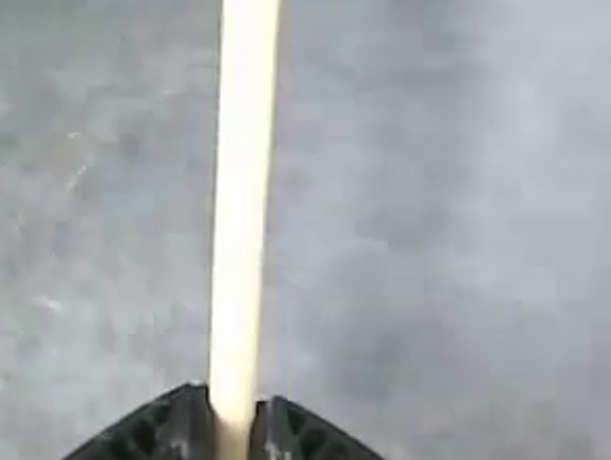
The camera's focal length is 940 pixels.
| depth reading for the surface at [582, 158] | 17.1 cm |
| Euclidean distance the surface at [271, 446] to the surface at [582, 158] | 8.4 cm |
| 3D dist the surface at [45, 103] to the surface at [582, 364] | 11.1 cm |
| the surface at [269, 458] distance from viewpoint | 11.9 cm |
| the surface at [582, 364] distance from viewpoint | 18.3 cm |
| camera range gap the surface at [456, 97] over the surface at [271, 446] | 4.6 cm |
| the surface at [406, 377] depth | 18.1 cm |
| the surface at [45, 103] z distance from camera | 16.1 cm |
